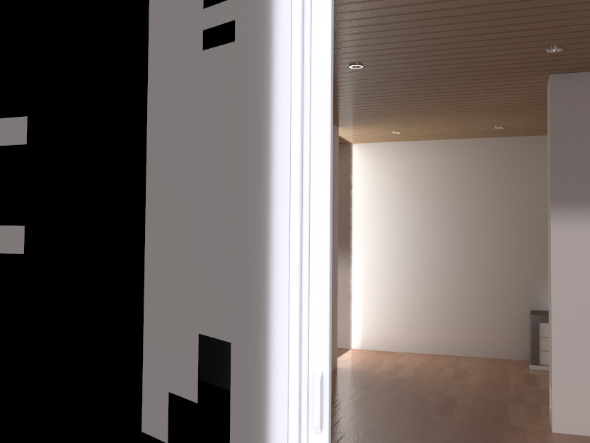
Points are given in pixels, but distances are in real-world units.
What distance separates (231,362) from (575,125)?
385cm

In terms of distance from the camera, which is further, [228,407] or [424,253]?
[424,253]

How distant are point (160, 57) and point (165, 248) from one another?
578 mm

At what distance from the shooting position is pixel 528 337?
24.6 feet

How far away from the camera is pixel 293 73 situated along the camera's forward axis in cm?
177

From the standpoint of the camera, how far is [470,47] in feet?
13.5

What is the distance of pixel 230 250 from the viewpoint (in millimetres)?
1812

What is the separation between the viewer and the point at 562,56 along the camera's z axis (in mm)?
4283

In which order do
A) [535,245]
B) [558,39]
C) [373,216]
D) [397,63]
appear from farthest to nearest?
[373,216] > [535,245] > [397,63] > [558,39]

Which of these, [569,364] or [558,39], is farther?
[569,364]

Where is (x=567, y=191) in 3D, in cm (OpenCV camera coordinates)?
(205, -23, 469)

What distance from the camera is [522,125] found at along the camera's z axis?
22.6 ft

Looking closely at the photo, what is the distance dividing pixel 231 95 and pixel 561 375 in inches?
153

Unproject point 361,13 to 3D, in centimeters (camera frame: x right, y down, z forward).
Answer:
(37, -117, 352)

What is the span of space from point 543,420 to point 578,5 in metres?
3.24

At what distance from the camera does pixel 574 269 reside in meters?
4.66

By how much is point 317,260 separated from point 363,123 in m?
5.27

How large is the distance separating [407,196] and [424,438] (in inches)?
158

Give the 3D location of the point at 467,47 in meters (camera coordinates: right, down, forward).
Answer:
(1.13, -1.15, 4.10)

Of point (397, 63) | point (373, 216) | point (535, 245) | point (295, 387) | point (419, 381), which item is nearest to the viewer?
point (295, 387)

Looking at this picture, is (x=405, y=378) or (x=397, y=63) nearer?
(x=397, y=63)

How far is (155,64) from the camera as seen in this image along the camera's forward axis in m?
1.91

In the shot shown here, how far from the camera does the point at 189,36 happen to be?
188 cm
